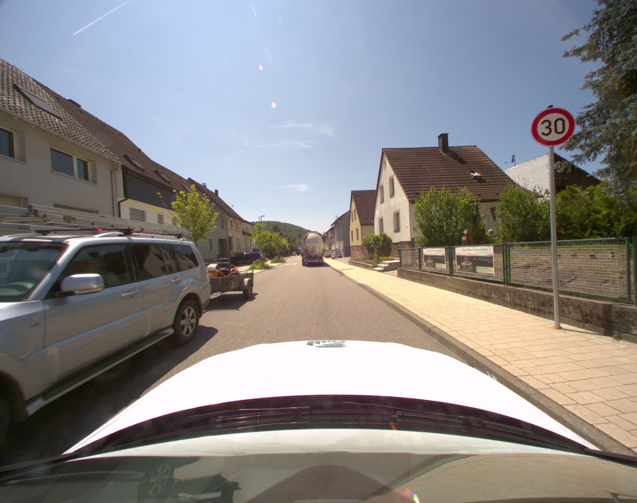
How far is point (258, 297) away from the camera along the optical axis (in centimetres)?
842

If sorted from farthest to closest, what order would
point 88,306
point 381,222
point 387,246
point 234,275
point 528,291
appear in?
point 381,222
point 387,246
point 234,275
point 528,291
point 88,306

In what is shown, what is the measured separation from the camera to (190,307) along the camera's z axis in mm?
4250

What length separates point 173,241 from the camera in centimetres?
424

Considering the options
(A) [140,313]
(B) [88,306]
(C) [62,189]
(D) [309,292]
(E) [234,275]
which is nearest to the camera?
(B) [88,306]

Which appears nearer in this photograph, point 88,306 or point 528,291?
point 88,306

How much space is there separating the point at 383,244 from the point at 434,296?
1055cm

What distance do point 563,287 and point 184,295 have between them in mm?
6663

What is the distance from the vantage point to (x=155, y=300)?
3359 millimetres

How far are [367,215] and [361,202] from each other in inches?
107

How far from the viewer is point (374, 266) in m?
15.7

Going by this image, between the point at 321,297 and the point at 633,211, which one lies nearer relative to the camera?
the point at 321,297

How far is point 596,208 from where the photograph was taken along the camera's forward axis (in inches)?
417

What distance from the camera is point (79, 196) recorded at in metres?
11.9

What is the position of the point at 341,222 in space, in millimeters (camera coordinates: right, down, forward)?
(3650, -5303, 46858)

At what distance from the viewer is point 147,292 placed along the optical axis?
3220 mm

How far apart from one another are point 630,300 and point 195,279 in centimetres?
670

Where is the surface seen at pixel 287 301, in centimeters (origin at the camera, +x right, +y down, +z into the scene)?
(-110, 157, 741)

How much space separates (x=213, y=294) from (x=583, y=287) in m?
6.94

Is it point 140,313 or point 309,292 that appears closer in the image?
point 140,313

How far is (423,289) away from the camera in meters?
7.80

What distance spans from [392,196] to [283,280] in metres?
10.7

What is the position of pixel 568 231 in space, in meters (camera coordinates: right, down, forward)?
(10.28, -0.76, 9.98)
